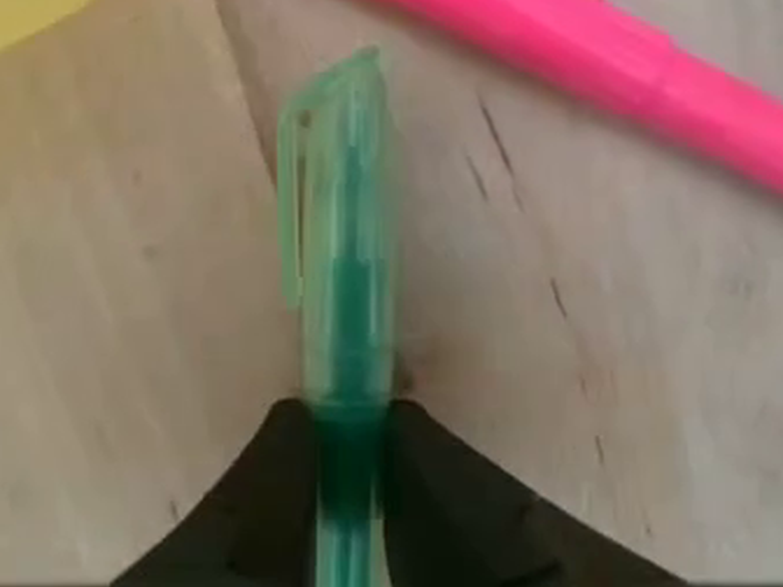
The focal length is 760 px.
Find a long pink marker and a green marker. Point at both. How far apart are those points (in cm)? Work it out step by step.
Long pink marker: pixel (651, 75), depth ≈ 9.1 cm
Green marker: pixel (336, 236), depth ≈ 9.7 cm
Offset across the image ≈ 4.3 cm
Depth offset = 9.7 - 9.1 = 0.6 cm
Total distance = sqrt(offset across the image^2 + depth offset^2) = sqrt(4.3^2 + 0.6^2) = 4.3 cm
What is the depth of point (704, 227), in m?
0.10
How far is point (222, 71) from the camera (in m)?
0.10
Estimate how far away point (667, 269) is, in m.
0.10
